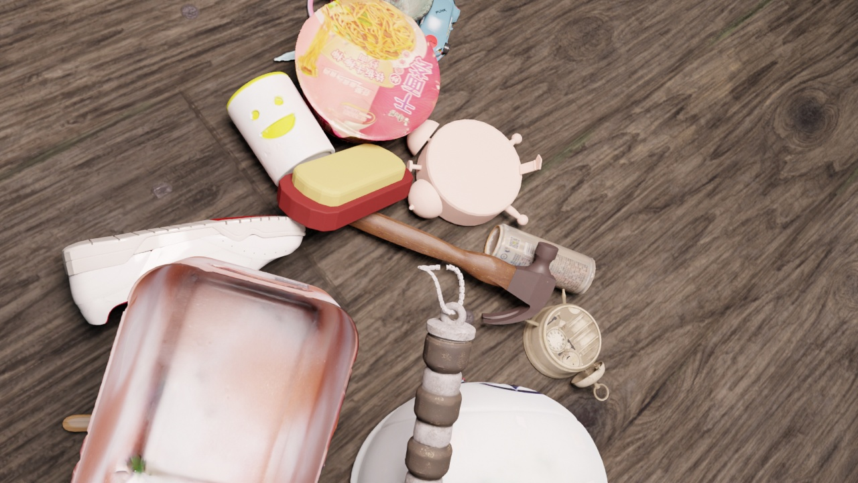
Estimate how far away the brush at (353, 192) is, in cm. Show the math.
Edge pixels: (282, 211), (401, 159)
True span across the line of sight: about 14.7 cm
Apparent span = sqrt((401 - 282)^2 + (211 - 159)^2) = 130 px
Focal length: about 620 px
Distance from the camera = focal length * true span / apparent span = 620 * 14.7 / 130 = 70.1 cm
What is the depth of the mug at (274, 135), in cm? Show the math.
Edge pixels: (249, 81), (301, 163)
True span across the line of sight: about 11.3 cm
Apparent span = sqrt((301 - 249)^2 + (163 - 81)^2) = 97 px
Distance from the camera = focal length * true span / apparent span = 620 * 11.3 / 97 = 72.2 cm
